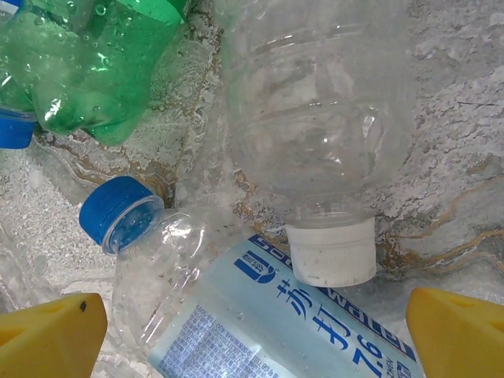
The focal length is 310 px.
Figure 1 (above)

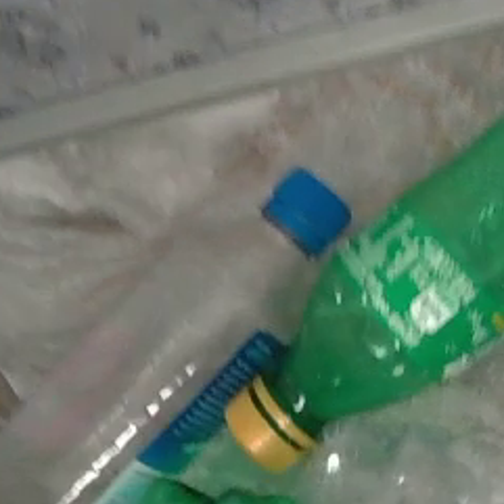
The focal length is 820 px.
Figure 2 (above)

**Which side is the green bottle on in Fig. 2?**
Right.

